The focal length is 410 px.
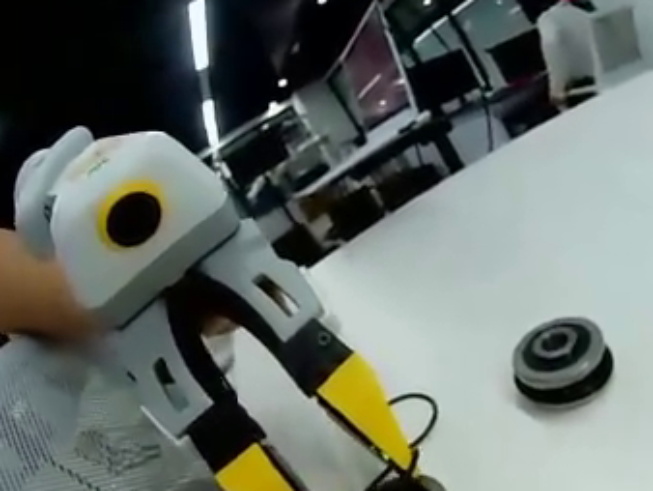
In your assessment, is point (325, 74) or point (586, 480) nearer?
point (586, 480)

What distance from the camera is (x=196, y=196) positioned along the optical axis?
15.2 cm

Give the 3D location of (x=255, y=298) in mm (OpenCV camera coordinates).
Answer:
(-28, 20, 161)

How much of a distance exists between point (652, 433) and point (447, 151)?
0.754 m

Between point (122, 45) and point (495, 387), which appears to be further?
point (122, 45)

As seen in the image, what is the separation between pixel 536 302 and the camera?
0.710ft

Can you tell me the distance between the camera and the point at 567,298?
7.89 inches

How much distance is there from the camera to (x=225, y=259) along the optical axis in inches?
6.88

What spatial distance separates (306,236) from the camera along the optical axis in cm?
350.2

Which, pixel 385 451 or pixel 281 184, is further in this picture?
pixel 281 184

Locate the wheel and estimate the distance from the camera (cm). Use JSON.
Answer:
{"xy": [561, 358], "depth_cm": 13.8}

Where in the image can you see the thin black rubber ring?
[425,410]

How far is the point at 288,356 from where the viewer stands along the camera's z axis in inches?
5.67

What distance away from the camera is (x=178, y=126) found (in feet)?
13.763

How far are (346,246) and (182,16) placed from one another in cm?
296.3

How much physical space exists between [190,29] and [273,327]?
10.679 feet

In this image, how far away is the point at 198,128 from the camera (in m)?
4.461

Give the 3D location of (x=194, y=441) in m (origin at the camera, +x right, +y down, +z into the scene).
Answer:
(-0.050, 0.067, 0.130)

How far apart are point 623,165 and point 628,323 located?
25.3 cm
